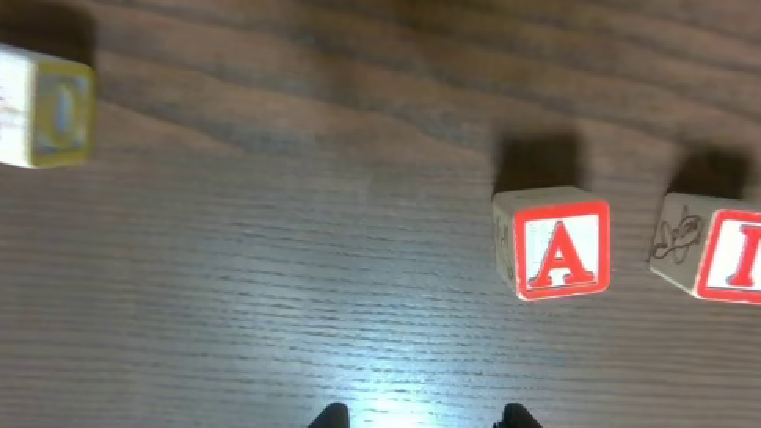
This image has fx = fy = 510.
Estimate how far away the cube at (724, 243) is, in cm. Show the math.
Physical size: about 3.2 cm
Edge pixels: (711, 300), (735, 201)
Apparent size = sqrt((735 - 711)^2 + (300 - 201)^2) = 102 px
Distance = focal length * physical size / apparent size = 510 * 3.2 / 102 = 16.0 cm
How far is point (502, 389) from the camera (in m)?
0.200
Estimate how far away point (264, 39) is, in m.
0.160
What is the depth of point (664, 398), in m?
0.207
